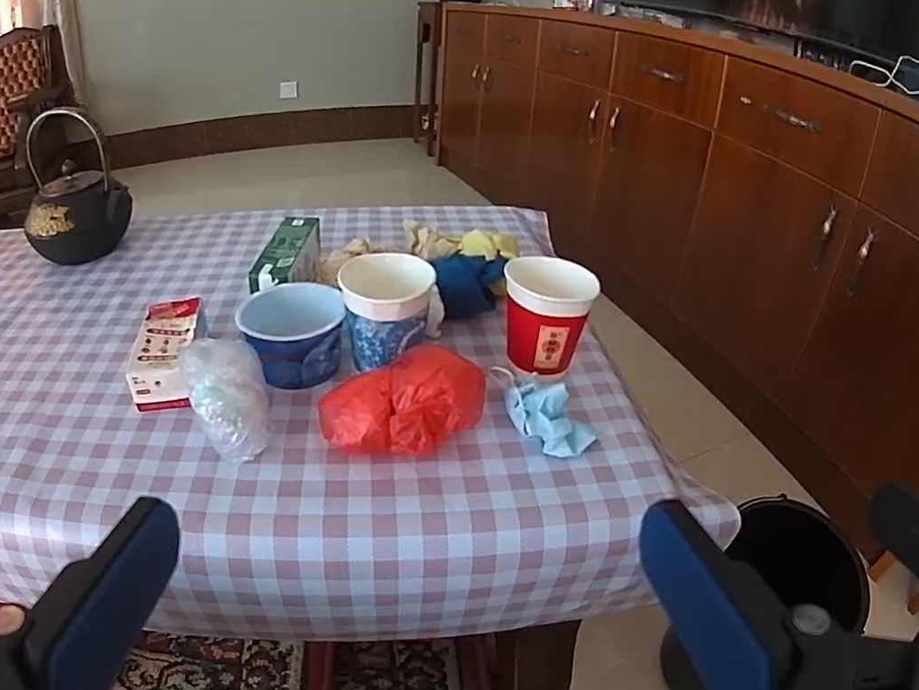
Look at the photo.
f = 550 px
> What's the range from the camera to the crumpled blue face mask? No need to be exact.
34 centimeters.
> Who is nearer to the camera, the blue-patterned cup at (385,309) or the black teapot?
The blue-patterned cup.
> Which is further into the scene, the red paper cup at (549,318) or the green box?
The green box.
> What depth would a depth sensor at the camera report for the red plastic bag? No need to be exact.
34 centimeters.
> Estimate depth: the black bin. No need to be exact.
57 centimeters.
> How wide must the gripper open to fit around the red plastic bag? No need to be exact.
6 centimeters.
